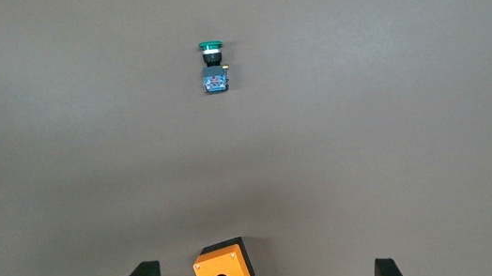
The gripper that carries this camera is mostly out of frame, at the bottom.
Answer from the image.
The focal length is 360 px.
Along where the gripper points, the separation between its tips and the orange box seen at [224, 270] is 39 centimetres.
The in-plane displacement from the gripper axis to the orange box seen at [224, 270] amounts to 9 centimetres left and 20 centimetres down.
